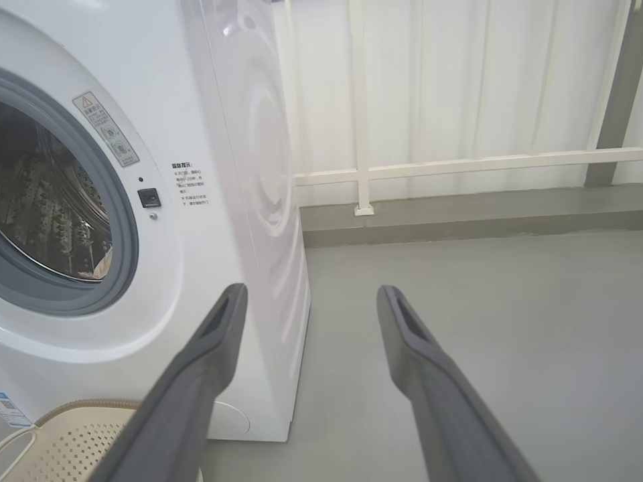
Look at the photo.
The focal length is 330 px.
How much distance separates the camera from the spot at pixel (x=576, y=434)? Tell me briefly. I'd say 0.53 m.
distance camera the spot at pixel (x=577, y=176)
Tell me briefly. About 1.35 m from the camera.
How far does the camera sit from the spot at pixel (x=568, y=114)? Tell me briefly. 1.17 m or so.
